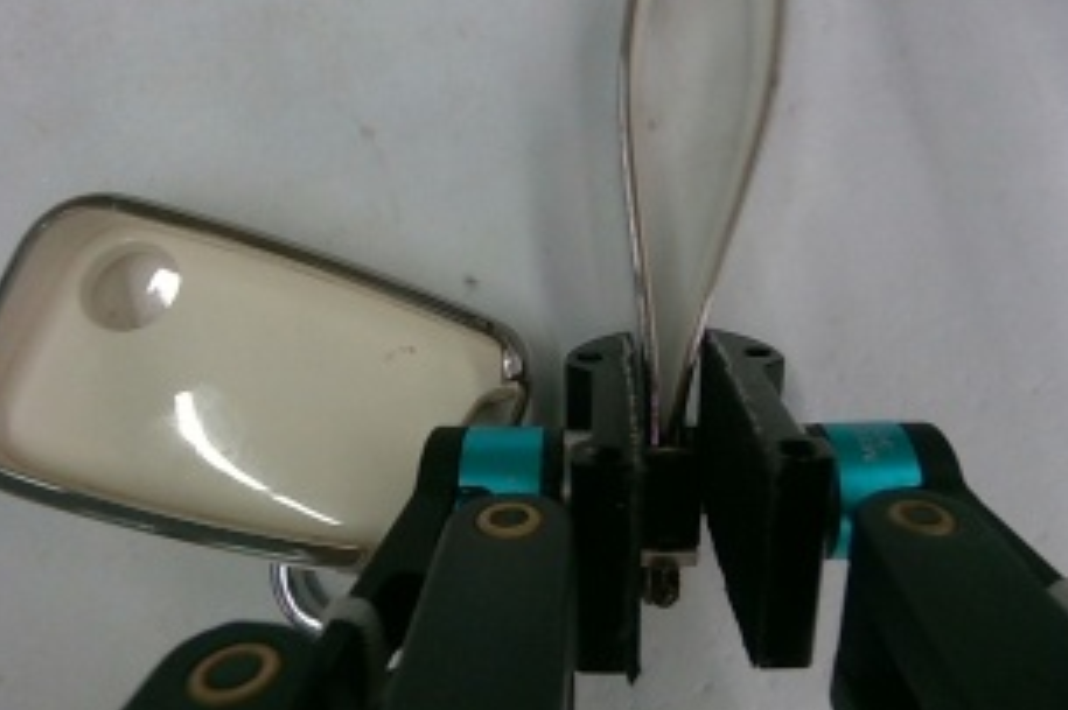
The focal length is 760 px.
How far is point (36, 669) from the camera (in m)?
0.111
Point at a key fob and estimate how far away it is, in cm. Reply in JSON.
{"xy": [222, 389], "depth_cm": 11.0}
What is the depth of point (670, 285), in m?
0.110
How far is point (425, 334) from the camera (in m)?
0.110
